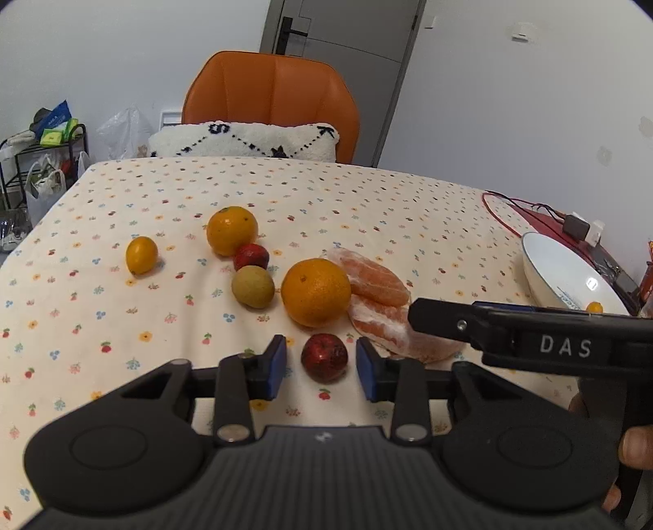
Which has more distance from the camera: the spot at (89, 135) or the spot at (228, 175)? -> Of the spot at (228, 175) and the spot at (89, 135), the one farther from the camera is the spot at (89, 135).
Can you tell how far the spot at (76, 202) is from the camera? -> In this image, the depth of the spot at (76, 202) is roughly 23.6 cm.
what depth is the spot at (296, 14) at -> From where the picture was taken, the spot at (296, 14) is about 118.9 cm away.
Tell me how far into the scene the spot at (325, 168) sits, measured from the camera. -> From where the picture was taken, the spot at (325, 168) is about 42.2 cm away.
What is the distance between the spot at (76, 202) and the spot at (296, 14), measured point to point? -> The Euclidean distance from the spot at (76, 202) to the spot at (296, 14) measures 163.5 cm.
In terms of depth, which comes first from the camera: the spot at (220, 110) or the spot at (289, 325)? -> For the spot at (220, 110) versus the spot at (289, 325), closer to the camera is the spot at (289, 325).
